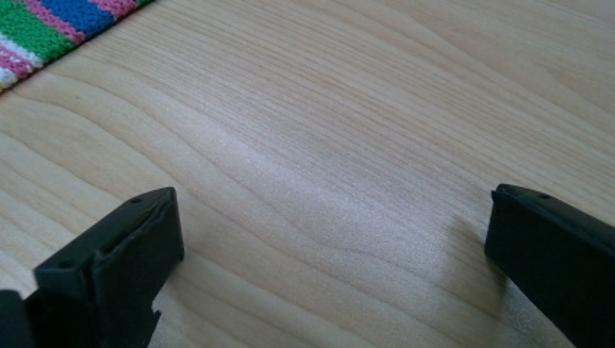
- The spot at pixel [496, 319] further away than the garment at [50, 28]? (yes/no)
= no
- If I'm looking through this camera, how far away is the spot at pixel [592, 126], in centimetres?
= 11.9
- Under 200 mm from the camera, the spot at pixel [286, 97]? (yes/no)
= yes
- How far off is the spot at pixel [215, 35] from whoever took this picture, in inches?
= 5.4
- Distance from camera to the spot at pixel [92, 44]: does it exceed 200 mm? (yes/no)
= no
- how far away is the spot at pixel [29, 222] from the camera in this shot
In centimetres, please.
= 10.0
